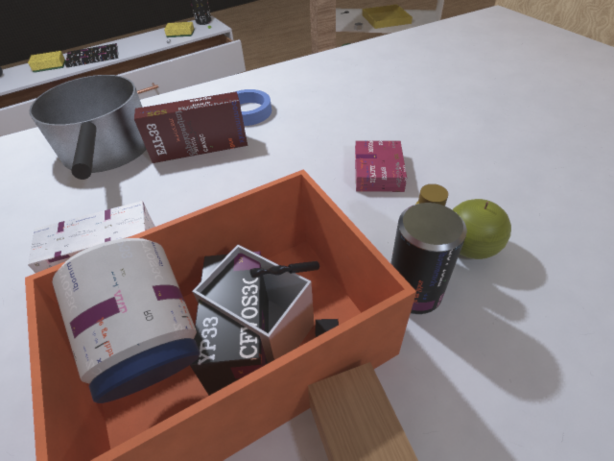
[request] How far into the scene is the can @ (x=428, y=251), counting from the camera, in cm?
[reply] about 36.7cm
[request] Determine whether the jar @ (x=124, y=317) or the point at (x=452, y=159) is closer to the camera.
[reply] the jar @ (x=124, y=317)
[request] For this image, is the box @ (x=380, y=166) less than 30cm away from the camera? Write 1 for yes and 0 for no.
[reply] 0
